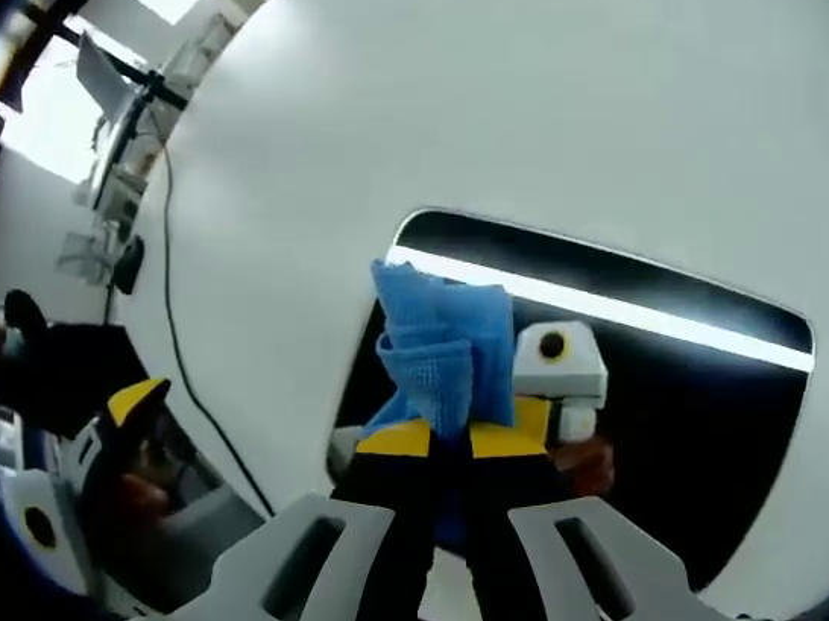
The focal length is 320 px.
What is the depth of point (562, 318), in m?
0.125
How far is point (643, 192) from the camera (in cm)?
12.5
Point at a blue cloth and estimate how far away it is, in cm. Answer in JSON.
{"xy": [445, 346], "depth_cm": 9.7}
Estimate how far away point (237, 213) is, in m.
0.228
